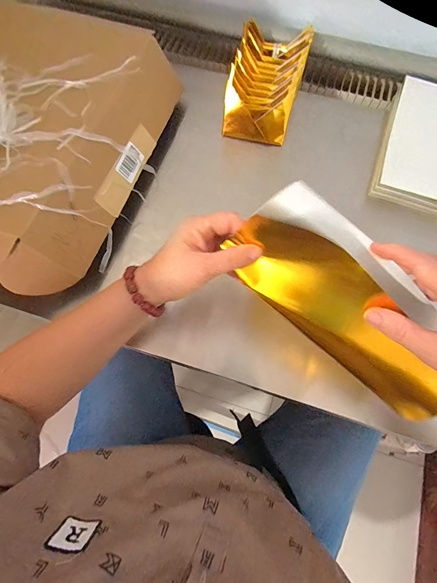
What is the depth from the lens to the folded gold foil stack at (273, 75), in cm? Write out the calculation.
Edges: (309, 27), (275, 146)
Real size across the line of sight ≈ 19.7 cm
Size in pixels = √((309 − 275)² + (146 − 27)²) = 124 px
Focal length ≈ 310 px
Distance = focal length × real size / size in pixels = 310 × 19.7 / 124 = 49.2 cm
